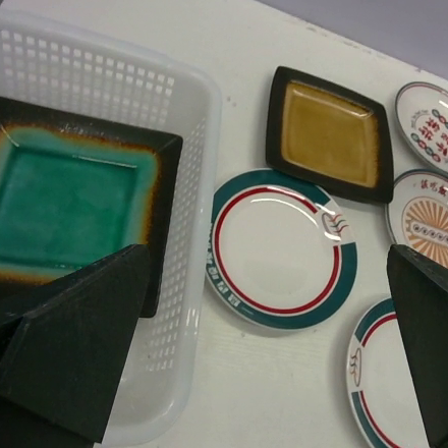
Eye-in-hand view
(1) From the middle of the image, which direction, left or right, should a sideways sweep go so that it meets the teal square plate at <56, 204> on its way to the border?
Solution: left
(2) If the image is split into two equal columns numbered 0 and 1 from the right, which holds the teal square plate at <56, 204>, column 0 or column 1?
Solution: column 1
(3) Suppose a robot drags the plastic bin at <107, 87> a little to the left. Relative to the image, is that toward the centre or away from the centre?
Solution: away from the centre
